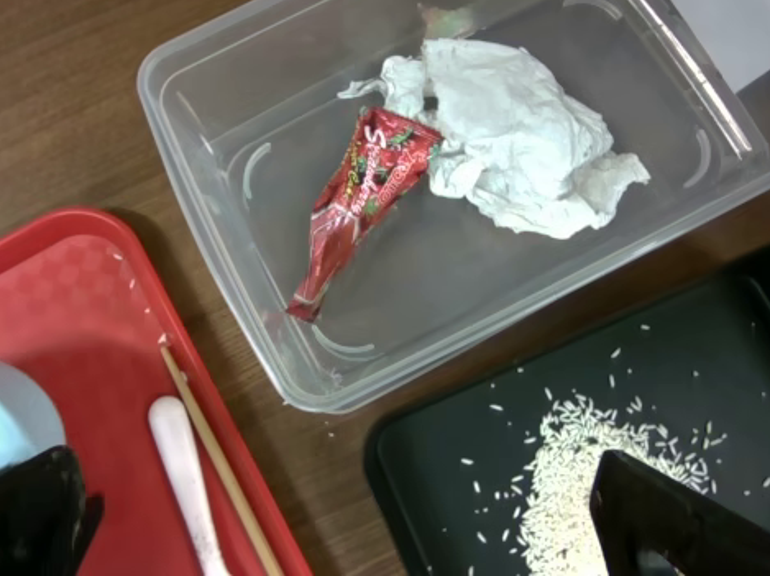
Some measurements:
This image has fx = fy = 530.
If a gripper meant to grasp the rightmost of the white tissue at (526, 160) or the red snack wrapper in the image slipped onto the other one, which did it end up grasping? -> the red snack wrapper
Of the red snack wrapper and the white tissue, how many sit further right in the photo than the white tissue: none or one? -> none
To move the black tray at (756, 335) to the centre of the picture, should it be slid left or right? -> left
